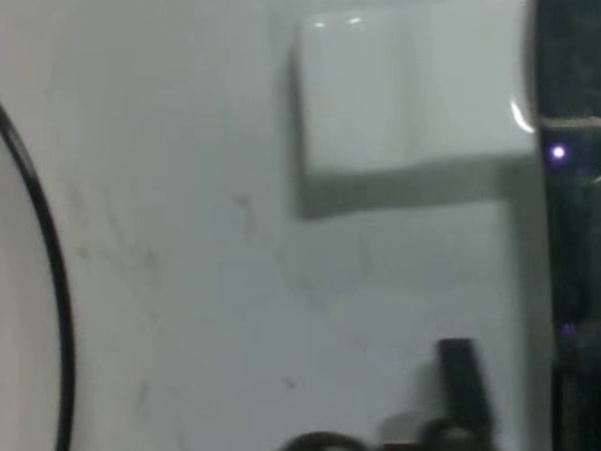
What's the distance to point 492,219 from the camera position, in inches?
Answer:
7.9
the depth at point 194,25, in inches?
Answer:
8.2
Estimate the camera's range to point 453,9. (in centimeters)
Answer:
19.3
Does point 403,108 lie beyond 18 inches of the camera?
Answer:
No.
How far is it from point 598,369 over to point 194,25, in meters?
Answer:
0.099
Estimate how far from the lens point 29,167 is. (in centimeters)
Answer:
20.6
